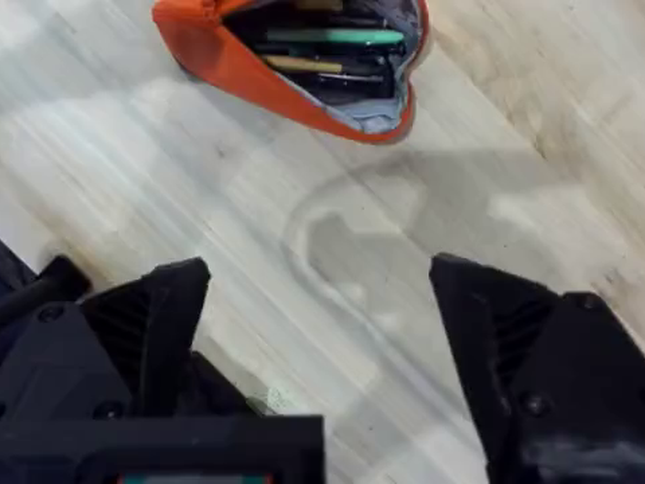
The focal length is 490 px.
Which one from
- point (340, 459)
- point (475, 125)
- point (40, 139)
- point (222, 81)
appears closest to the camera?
point (222, 81)

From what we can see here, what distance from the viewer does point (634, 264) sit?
0.456 metres

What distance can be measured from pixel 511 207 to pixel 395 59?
0.171 metres

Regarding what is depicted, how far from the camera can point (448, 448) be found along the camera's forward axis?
0.514 meters

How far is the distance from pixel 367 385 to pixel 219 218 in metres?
0.227

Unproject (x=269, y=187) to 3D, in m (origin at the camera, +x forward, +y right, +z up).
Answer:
(0.477, -0.052, 0.053)

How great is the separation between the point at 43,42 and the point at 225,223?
24.7 cm

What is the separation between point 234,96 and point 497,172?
0.837ft

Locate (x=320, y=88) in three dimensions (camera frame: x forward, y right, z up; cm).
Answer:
(42.6, -0.2, 13.4)

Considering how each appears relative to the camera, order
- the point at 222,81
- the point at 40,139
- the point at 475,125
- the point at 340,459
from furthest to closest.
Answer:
the point at 340,459 → the point at 40,139 → the point at 475,125 → the point at 222,81

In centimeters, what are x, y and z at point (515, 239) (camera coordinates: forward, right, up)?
(46.3, 18.0, 0.2)

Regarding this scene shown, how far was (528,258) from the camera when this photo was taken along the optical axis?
18.31 inches

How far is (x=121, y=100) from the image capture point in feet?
1.556

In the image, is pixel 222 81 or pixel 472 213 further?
pixel 472 213

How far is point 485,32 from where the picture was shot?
0.428 metres

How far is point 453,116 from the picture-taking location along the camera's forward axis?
44.6cm

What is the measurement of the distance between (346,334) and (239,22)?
0.308 m

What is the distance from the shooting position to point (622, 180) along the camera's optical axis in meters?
0.442

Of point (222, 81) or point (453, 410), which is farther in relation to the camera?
point (453, 410)

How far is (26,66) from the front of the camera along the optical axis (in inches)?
18.77

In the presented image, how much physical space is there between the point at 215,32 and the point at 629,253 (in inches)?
16.09

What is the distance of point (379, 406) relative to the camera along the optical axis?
1.681 ft
